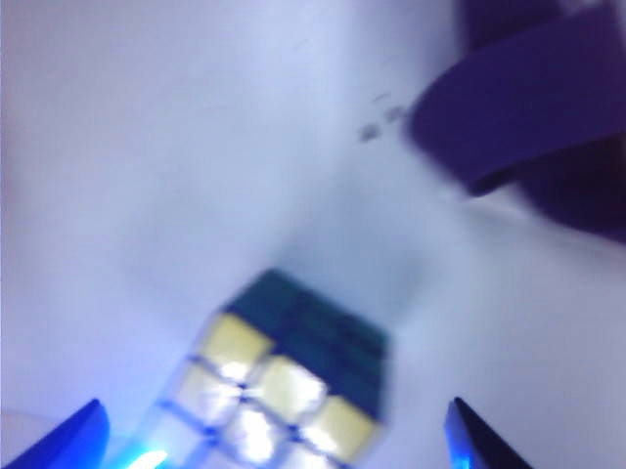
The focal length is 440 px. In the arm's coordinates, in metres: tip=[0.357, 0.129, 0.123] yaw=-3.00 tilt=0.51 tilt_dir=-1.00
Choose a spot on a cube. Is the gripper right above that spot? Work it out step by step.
Cube: at (265, 392)
Where the gripper would land: (349, 303)
Offset right in the picture ~ -0.015 m
Offset up in the picture ~ -0.015 m
Picture right, in the arm's axes = (cos(yaw), sin(yaw)) = (cos(-3.00), sin(-3.00)) = (-0.990, -0.141)
Picture up, in the arm's axes = (-sin(yaw), cos(yaw)) = (0.141, -0.990)
Move = offset right * picture right + offset up * picture up = -0.015 * (-0.990, -0.141) + (-0.015) * (0.141, -0.990) = (0.013, 0.017) m
Goal = tip + move = (0.357, 0.129) + (0.013, 0.017) = (0.370, 0.146) m
Distance to move = sqrt(0.013**2 + 0.017**2) = 0.021 m
Lined up (within 0.02 m)? 0.021 >= 0.02, so no
